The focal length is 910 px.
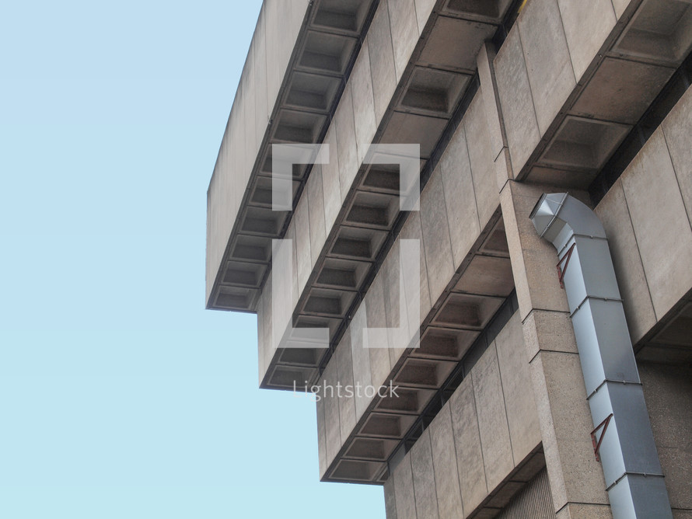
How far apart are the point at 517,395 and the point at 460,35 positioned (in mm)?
8579

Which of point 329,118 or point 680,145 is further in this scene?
point 329,118

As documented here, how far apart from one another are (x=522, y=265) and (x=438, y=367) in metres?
9.69

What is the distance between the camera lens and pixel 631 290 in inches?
651

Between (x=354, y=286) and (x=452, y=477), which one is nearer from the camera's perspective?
(x=452, y=477)

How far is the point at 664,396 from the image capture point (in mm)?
16406

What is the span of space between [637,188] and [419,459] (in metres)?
12.9

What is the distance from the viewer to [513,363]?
2125 cm

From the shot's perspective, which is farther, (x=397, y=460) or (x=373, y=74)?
(x=397, y=460)

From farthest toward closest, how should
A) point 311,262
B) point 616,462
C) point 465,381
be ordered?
point 311,262
point 465,381
point 616,462

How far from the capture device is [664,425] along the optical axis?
632 inches

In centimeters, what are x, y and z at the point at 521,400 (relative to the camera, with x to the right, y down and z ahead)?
(398, 320, 2069)

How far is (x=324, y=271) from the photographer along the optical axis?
3058 centimetres

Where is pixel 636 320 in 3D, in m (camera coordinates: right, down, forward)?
(5.20, 1.09, 16.33)

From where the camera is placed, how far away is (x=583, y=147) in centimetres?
1888

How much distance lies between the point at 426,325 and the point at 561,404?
8431 millimetres

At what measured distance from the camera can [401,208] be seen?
27359 mm

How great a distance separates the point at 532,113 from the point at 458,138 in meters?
4.26

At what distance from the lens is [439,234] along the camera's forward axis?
23.5 meters

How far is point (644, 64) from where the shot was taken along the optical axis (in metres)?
16.7

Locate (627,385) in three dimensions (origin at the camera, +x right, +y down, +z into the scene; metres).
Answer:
(4.86, 2.18, 15.73)

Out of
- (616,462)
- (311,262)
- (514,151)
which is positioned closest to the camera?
(616,462)

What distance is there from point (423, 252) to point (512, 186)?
19.2 ft
